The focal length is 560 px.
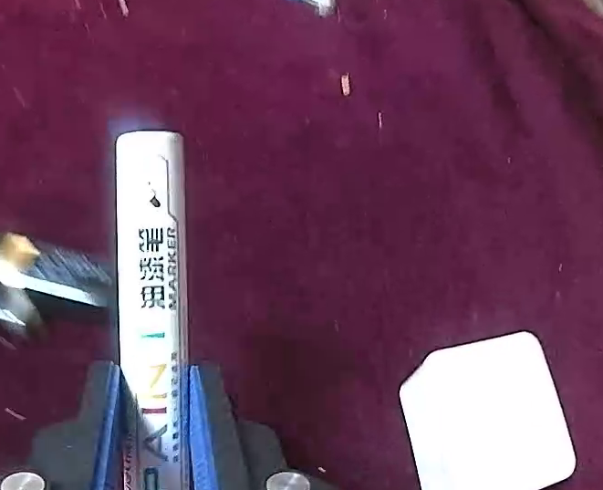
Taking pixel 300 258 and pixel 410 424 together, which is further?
pixel 300 258

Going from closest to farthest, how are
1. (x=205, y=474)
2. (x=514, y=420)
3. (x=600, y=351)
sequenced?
(x=205, y=474) < (x=514, y=420) < (x=600, y=351)

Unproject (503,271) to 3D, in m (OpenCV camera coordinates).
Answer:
(0.083, 0.011, 0.219)

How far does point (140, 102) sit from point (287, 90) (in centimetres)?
7.1

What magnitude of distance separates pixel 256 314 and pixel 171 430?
0.290ft

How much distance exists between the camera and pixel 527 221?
0.774 feet

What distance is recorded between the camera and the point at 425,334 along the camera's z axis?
0.198 m

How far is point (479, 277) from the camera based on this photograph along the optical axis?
8.48 inches

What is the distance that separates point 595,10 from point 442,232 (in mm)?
259

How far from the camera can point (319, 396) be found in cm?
17.9

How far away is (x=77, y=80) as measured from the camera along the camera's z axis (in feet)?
0.833

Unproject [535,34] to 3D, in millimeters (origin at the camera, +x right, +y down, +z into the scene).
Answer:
(150, -123, 308)

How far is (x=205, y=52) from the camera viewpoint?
0.906 ft

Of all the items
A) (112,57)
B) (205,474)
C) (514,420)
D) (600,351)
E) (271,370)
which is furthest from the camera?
(112,57)

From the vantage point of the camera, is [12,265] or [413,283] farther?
[413,283]

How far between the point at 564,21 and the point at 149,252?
301 millimetres

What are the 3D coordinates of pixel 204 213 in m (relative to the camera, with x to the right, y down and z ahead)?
(-0.037, -0.012, 0.216)

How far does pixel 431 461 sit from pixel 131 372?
0.100 m

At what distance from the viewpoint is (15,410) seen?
0.158 m

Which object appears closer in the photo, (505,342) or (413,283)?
(505,342)

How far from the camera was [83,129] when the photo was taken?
235 millimetres

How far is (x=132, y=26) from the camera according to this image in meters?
0.285

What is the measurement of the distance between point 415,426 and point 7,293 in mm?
141
